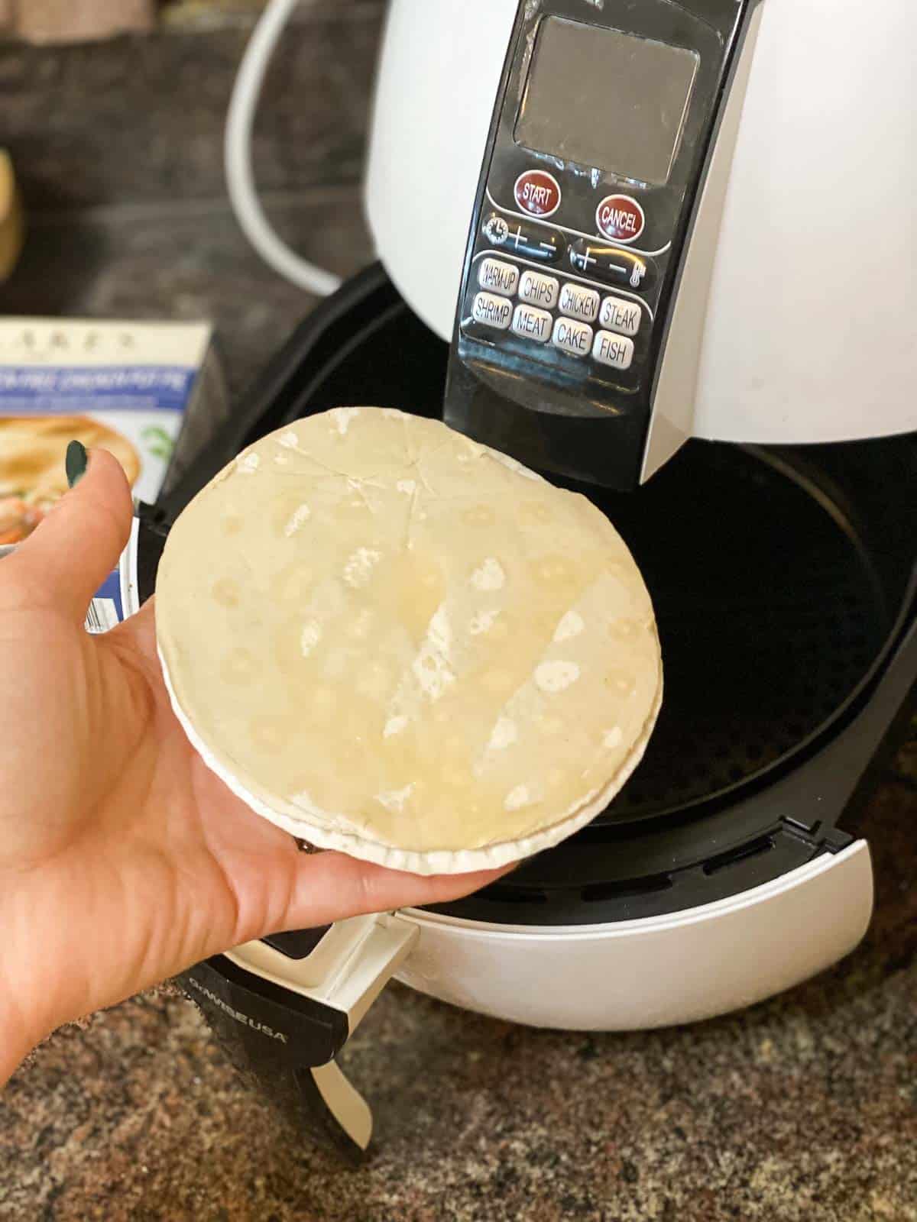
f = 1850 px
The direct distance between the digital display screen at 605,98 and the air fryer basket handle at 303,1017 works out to eleven inches.
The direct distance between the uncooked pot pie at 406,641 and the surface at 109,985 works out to five inches.
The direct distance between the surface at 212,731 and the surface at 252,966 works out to three inches.
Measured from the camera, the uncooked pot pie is twenty-one inches away.
